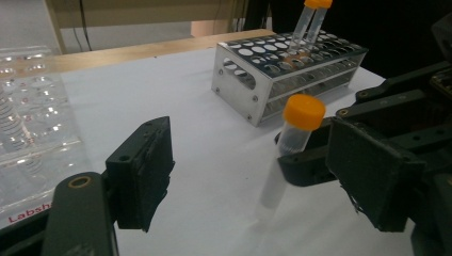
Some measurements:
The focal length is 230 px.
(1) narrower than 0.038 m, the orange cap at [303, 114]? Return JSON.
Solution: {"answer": true}
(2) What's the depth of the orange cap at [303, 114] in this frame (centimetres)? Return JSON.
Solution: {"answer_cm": 12.2}
